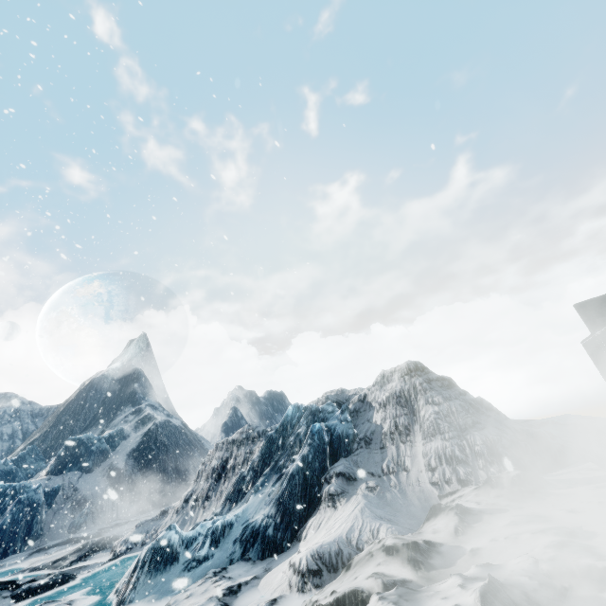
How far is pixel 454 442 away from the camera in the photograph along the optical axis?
10.2m

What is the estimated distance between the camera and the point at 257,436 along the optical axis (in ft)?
65.7

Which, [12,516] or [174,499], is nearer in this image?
[12,516]

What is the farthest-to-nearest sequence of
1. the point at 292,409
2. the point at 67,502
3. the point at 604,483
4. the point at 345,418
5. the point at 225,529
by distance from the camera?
the point at 67,502, the point at 292,409, the point at 345,418, the point at 225,529, the point at 604,483

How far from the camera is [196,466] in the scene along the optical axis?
3909cm

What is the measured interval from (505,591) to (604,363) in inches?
227

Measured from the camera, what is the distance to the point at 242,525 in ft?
36.0

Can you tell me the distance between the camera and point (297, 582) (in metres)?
7.15

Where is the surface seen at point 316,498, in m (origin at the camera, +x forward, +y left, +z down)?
(10.97, -0.50, 7.08)

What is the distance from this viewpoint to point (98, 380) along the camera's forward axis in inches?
2282

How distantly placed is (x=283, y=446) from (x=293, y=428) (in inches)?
41.3

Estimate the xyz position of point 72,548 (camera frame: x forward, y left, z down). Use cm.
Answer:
(1953, 1486, 1584)

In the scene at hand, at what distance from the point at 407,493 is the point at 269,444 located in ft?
25.3

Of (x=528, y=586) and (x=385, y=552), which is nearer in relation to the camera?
(x=528, y=586)

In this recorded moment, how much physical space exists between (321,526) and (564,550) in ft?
24.0

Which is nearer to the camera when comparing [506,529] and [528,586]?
[528,586]

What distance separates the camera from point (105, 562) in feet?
48.5

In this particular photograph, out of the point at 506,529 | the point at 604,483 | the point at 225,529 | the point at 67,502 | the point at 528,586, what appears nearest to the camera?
the point at 528,586

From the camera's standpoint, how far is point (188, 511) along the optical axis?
17.6m

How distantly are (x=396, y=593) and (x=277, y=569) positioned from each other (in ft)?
19.6

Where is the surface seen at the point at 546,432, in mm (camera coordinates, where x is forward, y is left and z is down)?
(10023, -8066, 4276)

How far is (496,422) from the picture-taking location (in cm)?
1097

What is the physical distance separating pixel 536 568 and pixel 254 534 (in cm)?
906
